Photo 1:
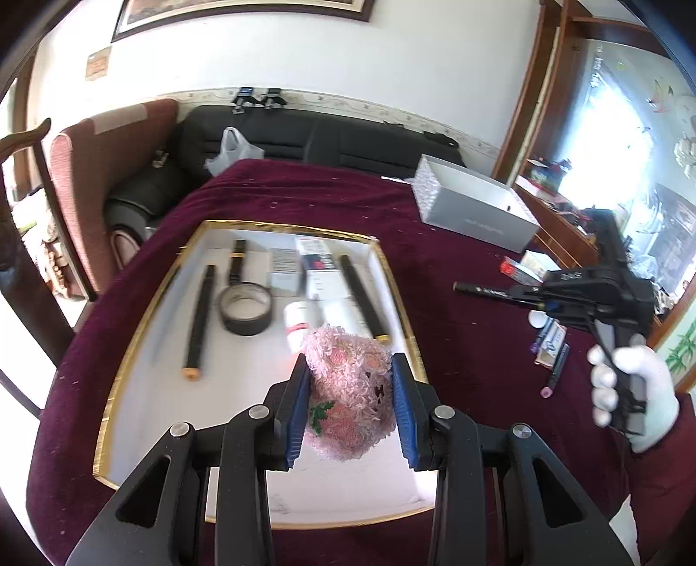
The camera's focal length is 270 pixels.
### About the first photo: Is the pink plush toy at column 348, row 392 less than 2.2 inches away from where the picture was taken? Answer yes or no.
No.

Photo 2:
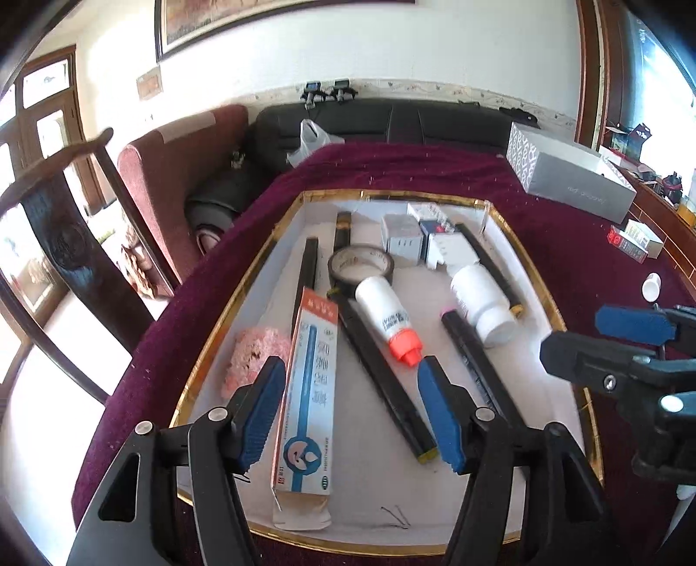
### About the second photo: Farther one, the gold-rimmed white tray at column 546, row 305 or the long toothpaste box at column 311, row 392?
gold-rimmed white tray

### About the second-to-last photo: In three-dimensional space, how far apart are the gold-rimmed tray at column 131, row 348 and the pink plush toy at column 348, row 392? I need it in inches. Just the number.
6.8

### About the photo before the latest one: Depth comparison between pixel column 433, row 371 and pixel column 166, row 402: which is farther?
pixel column 433, row 371

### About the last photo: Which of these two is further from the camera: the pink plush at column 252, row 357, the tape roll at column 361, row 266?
tape roll

